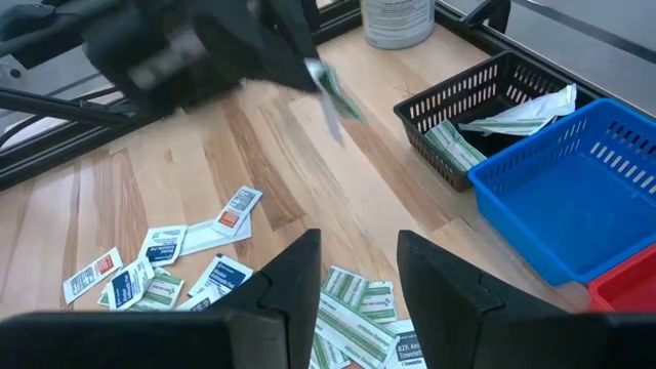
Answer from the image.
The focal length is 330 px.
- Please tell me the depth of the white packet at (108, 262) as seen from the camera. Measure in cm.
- The depth is 36.8 centimetres.
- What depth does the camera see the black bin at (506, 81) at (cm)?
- Roughly 37.6 centimetres.
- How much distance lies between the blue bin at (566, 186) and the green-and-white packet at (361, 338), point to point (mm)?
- Roughly 237 millimetres in a straight line.
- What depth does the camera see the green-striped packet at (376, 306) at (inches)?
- Approximately 11.2 inches.
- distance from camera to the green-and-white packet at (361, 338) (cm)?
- Somewhere near 27.1 centimetres.
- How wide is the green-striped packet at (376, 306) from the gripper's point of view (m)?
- 0.027 metres
